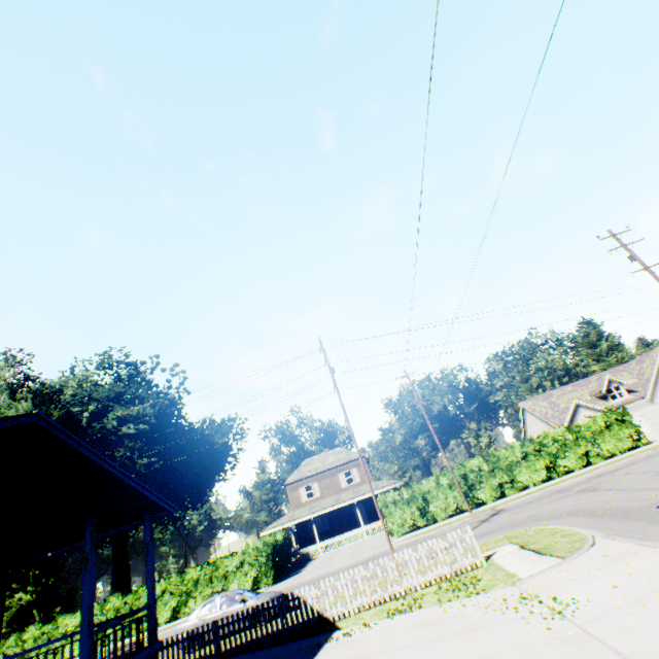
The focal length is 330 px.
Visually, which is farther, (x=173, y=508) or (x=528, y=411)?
(x=528, y=411)

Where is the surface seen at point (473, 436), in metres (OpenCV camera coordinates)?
(22.16, 16.44, 50.84)

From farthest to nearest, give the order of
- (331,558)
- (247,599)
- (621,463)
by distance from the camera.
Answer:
(331,558) > (621,463) > (247,599)

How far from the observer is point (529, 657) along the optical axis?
5660 millimetres

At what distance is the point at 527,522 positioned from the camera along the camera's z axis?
51.3 ft

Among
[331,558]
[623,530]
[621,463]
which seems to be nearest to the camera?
[623,530]

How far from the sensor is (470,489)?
26594 millimetres

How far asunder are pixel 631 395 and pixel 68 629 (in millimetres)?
57909

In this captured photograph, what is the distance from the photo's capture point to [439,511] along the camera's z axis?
2611cm

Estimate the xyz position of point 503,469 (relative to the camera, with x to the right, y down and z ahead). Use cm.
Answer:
(1480, 1190, 2811)

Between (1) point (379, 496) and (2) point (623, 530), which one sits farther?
(1) point (379, 496)

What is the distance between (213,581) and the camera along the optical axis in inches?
1021

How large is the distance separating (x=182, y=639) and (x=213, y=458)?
152ft

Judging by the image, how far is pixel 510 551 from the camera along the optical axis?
1195 cm

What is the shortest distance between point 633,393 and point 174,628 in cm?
4946

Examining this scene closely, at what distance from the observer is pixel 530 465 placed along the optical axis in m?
26.4

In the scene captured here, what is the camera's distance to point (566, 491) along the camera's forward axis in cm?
1978

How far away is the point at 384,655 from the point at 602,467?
2418 centimetres

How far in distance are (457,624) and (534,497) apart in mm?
18144

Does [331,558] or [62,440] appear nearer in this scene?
[62,440]

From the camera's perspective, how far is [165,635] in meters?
21.1

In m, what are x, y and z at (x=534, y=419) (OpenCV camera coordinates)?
(25.93, 11.37, 41.59)

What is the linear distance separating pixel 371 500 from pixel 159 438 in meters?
32.0
